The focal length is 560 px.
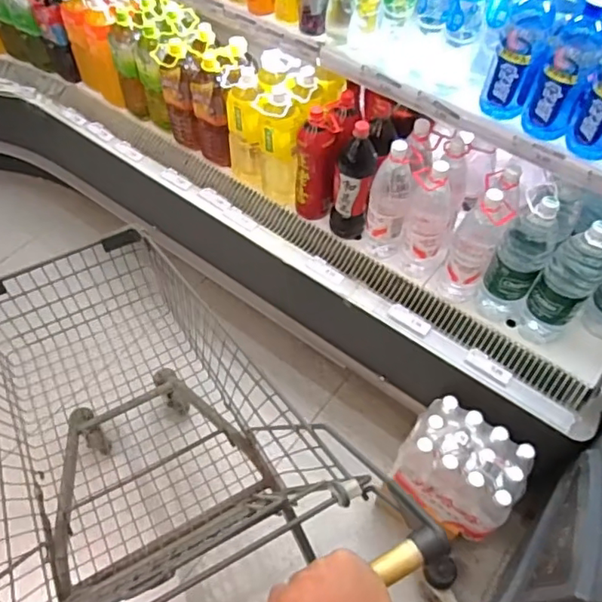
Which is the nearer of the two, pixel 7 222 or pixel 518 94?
pixel 518 94

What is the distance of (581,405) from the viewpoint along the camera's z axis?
1.18 meters

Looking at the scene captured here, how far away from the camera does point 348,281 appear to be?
4.493 ft

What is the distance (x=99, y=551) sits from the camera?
1.04m

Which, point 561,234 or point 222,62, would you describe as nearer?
point 561,234

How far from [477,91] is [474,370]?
23.07 inches

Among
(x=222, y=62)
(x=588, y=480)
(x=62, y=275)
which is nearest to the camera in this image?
(x=588, y=480)

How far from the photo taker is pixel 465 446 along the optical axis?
119.5 centimetres

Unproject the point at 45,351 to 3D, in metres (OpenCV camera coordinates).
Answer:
(-0.554, 0.109, 1.207)

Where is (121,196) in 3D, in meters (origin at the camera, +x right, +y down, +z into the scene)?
(-0.639, -0.373, 1.984)

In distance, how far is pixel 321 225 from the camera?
4.768 ft

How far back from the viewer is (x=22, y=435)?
1077 mm

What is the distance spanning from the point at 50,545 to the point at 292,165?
0.96 m

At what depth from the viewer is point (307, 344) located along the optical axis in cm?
177.0

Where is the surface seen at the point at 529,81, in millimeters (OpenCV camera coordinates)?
(416, -401, 1014)

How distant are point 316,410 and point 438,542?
1.14 metres

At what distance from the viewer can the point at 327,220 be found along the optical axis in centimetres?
144.2

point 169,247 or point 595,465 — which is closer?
point 595,465

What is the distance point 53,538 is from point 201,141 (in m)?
1.03

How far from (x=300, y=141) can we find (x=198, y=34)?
0.46 m

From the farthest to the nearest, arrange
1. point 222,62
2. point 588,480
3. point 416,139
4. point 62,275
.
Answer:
point 222,62 → point 416,139 → point 62,275 → point 588,480

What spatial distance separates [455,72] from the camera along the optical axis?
3.697 ft

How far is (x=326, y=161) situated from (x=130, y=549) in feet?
3.05
